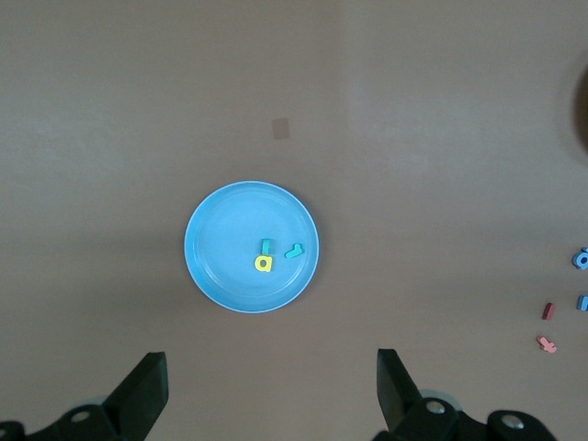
Gripper needs to go left or right to reach the blue plate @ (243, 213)? Left, no doubt.
Along the direction of approach, how far does the blue plate lie ahead of the tips? Roughly is fine. Roughly 38 centimeters ahead of the tips.
